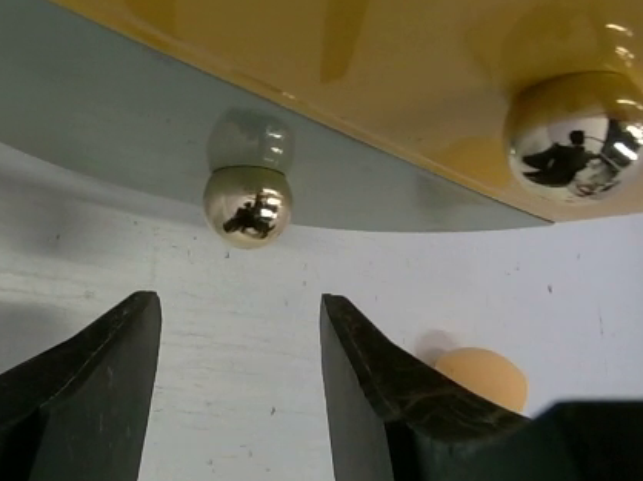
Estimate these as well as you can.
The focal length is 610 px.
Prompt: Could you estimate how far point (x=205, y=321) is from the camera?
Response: Roughly 21.2 cm.

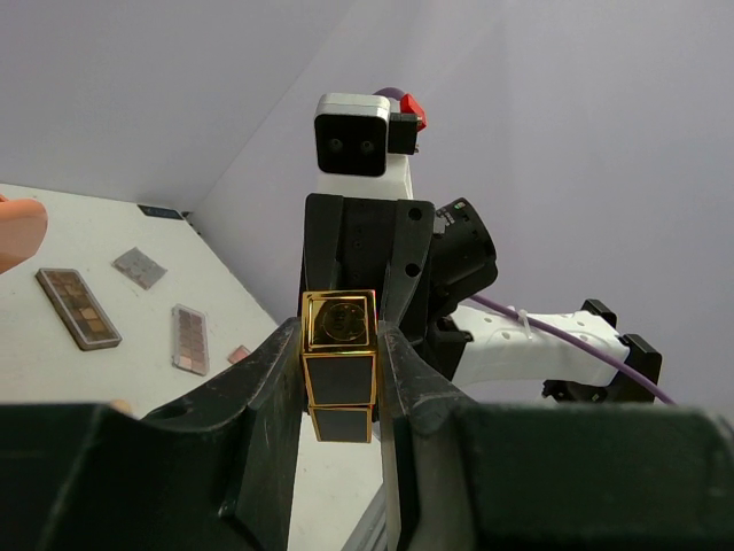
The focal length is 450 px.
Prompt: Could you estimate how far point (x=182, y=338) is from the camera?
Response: Roughly 67.1 cm.

